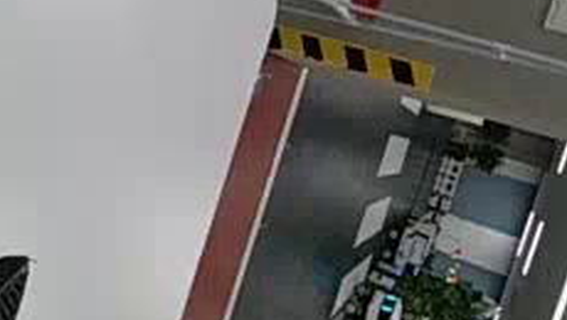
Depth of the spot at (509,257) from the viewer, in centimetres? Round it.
1299 centimetres
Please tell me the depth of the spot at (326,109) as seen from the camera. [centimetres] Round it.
385 centimetres
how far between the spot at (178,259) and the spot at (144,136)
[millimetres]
176 millimetres
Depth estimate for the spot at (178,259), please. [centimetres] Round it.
55 centimetres
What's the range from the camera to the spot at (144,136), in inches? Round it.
17 inches
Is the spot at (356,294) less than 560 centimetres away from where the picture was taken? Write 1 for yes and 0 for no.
0
